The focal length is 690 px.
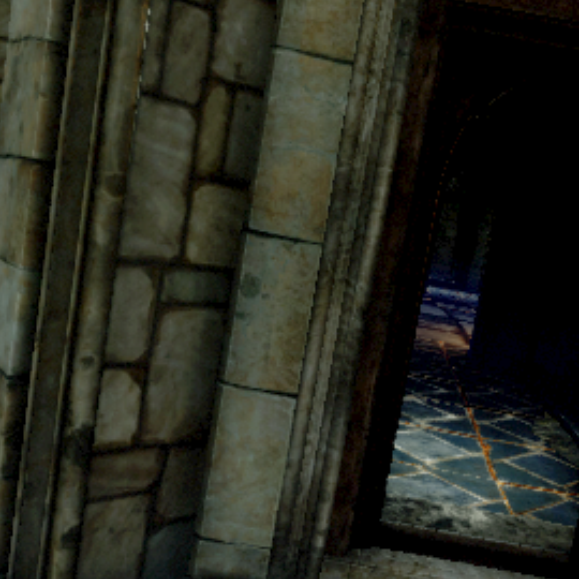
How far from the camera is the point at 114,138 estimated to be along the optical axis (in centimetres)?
257

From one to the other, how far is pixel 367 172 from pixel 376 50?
0.49m

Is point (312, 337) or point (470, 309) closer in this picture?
point (312, 337)

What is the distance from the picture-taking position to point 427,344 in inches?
432

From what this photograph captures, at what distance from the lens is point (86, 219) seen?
8.69 ft

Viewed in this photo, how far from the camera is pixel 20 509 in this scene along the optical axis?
278cm

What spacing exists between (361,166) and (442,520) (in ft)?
6.84

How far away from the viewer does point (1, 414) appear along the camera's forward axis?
2760 mm

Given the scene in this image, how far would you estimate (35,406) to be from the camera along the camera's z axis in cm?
275

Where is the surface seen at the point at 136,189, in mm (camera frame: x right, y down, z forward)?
(-556, -370, 2707)

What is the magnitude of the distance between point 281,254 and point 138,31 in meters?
0.99

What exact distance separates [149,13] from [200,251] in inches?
35.5

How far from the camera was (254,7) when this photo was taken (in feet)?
9.35

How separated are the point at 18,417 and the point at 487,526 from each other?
2499mm

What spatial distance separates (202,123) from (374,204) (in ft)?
2.50

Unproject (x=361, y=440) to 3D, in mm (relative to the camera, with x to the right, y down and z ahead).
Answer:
(337, 683, 3038)

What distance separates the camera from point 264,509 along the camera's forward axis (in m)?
3.06

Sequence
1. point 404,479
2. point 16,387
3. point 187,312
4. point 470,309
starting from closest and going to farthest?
point 16,387 → point 187,312 → point 404,479 → point 470,309

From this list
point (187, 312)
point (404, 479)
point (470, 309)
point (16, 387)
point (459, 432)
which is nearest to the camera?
point (16, 387)

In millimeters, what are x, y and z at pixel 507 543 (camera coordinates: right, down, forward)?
(1087, 1263, 3238)

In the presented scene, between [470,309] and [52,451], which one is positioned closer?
[52,451]

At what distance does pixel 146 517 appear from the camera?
3004 millimetres

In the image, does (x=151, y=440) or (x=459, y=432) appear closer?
(x=151, y=440)
